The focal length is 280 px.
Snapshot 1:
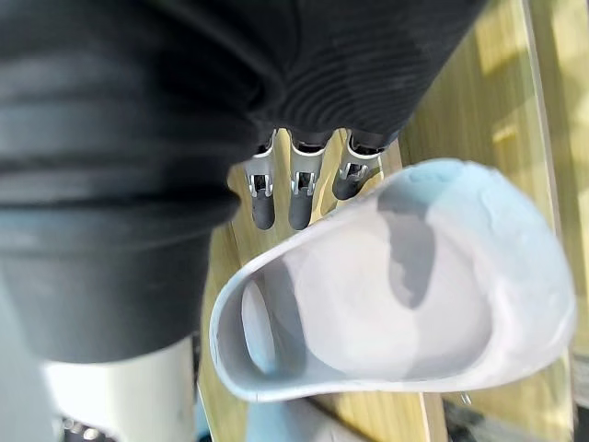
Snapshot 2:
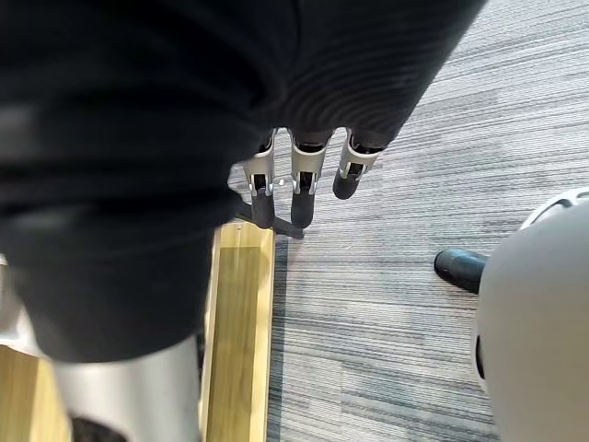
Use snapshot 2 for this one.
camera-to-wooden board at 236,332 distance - 57.8 cm
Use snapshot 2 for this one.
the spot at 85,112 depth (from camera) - 3.9 cm
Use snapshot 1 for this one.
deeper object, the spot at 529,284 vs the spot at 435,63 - the spot at 529,284
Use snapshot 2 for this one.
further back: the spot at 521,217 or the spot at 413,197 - the spot at 413,197
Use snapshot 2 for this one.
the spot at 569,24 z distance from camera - 46.1 cm
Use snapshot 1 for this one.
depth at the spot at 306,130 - 7.9 cm
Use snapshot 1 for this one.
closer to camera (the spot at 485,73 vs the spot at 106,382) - the spot at 106,382
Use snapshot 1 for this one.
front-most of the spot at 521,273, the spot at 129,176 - the spot at 129,176
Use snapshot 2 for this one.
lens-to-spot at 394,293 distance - 54.2 cm
